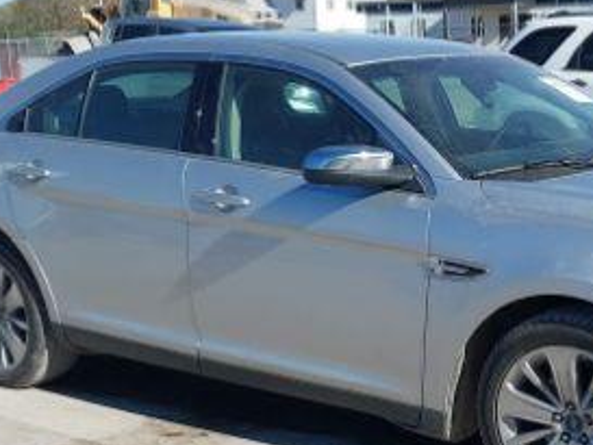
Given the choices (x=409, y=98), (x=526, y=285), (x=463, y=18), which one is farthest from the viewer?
(x=463, y=18)

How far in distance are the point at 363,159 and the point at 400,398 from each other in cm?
89

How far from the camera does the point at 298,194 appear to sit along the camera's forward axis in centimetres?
486

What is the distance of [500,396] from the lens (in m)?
4.29

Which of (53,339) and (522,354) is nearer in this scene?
(522,354)

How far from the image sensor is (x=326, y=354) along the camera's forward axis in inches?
189

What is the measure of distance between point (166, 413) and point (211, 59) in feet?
5.37

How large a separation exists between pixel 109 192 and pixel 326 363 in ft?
4.45

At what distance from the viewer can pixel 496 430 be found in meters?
4.33

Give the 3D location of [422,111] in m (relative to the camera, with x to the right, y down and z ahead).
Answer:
(0.49, -0.43, 4.85)

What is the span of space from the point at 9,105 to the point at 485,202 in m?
2.80

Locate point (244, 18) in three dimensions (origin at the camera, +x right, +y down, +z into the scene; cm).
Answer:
(-96, -388, 2458)

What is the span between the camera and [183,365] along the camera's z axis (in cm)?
537

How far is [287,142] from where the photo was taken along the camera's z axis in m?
5.06

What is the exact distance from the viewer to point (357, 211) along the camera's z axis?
4662 mm

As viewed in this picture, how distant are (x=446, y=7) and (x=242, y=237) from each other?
1833 inches

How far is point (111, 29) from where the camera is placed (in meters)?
18.8

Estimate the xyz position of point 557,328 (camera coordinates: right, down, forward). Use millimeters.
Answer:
(869, 353, 4104)

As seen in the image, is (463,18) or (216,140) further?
(463,18)

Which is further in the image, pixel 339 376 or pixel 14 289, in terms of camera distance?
pixel 14 289

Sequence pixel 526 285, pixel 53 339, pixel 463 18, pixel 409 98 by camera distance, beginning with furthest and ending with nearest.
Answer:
pixel 463 18 → pixel 53 339 → pixel 409 98 → pixel 526 285

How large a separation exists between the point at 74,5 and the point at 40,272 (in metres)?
51.7

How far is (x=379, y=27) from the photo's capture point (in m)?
56.0
